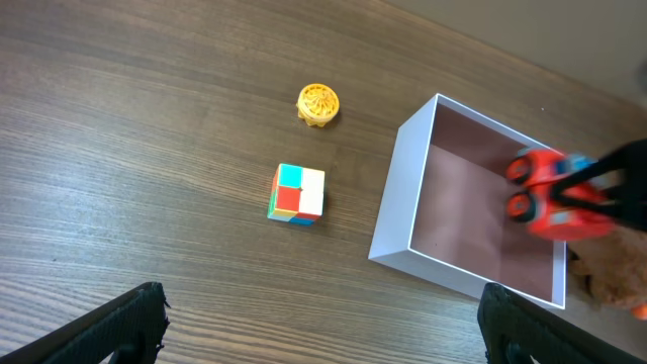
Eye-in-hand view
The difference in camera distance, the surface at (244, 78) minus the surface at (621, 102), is -0.22 meters.
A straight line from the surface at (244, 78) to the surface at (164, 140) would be 0.13 meters long.
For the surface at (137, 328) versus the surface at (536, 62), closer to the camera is the surface at (137, 328).
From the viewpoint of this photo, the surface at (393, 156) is 0.44 meters away.
